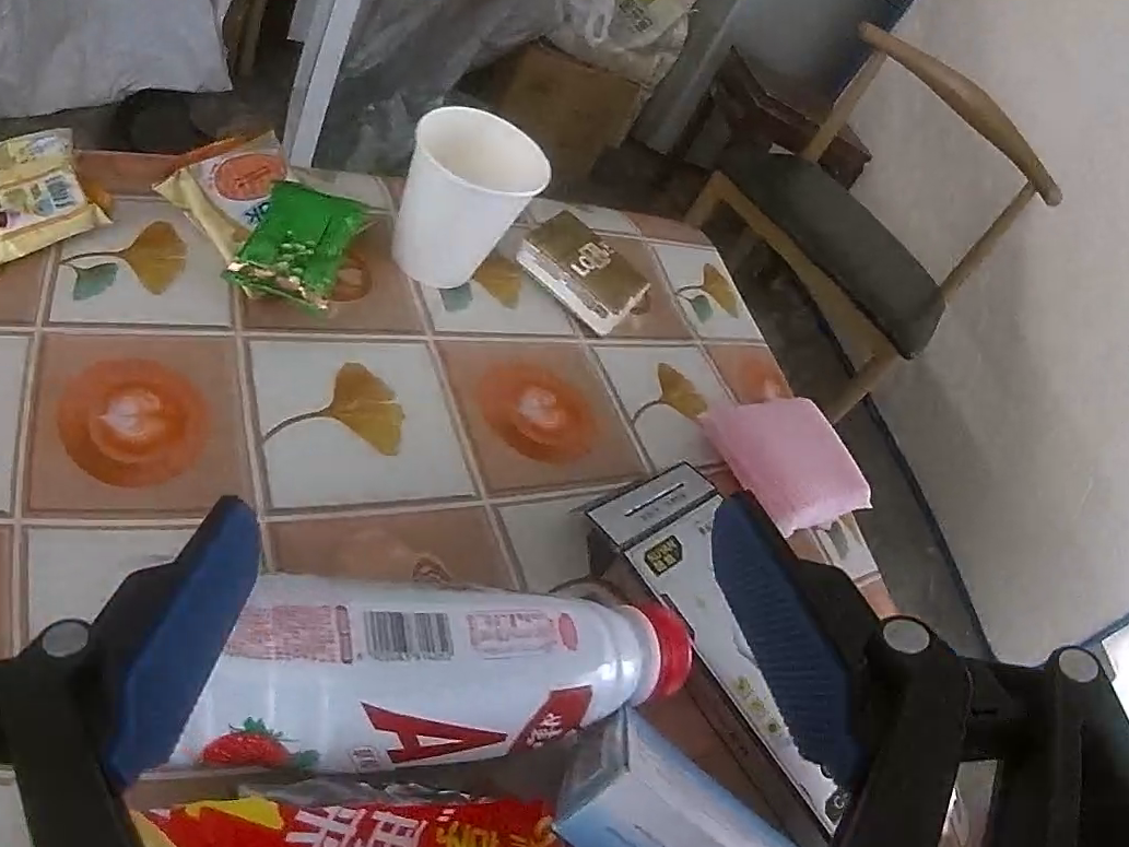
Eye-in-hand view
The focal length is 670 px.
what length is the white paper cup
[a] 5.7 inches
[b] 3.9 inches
b
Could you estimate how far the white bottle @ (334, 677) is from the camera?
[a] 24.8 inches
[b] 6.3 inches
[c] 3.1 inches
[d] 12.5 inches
b
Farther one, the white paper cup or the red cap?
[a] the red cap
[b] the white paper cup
b
